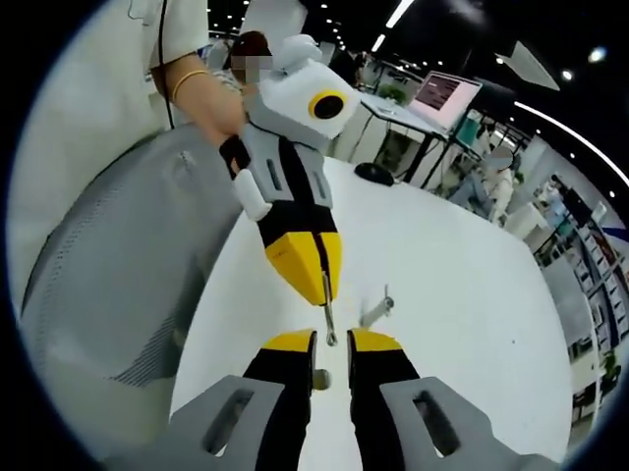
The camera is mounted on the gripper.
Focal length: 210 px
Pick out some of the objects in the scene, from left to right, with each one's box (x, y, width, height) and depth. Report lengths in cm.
black computer mouse: [355, 163, 39, 23]; 50.0 cm
green potted plant: [377, 84, 30, 21]; 255.6 cm

